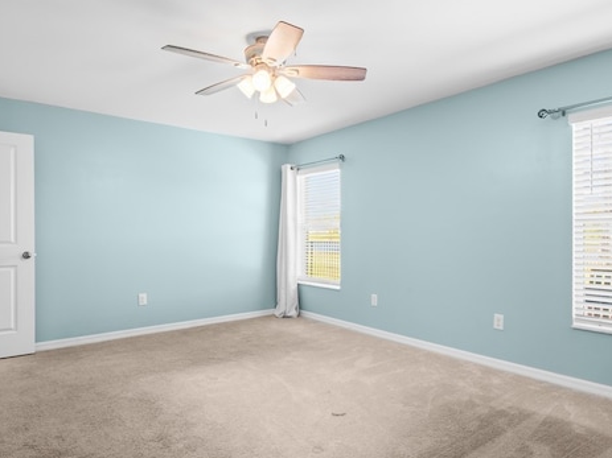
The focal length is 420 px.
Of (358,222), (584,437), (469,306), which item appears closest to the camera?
(584,437)

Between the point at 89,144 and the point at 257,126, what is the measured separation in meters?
1.85

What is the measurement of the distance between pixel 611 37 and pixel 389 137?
210 centimetres

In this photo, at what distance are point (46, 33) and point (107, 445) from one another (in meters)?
2.57

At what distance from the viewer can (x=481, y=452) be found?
2.17 meters

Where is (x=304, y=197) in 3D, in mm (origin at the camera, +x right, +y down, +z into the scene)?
(-21, -437, 5869)

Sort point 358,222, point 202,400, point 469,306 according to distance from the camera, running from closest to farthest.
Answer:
point 202,400
point 469,306
point 358,222

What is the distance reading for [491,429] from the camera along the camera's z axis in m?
2.42

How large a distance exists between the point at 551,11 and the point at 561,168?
119 centimetres

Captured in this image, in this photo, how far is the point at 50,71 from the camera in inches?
132

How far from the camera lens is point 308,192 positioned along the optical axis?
582cm

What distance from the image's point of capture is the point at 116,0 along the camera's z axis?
2.37 metres

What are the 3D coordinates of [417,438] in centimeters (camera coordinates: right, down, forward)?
(62, 118, 231)

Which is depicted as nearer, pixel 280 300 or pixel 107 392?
pixel 107 392

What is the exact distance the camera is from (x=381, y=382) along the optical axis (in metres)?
3.21

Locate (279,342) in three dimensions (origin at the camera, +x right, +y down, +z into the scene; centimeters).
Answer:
(-28, 120, 436)

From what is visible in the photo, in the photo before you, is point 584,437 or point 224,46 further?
point 224,46

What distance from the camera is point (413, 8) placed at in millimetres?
2464

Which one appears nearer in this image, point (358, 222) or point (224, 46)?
point (224, 46)

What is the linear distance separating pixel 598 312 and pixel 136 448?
10.5 ft

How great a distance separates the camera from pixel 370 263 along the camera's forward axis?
4.77 m

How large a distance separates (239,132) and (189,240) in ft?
4.99

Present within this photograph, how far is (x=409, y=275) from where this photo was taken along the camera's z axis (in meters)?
4.34
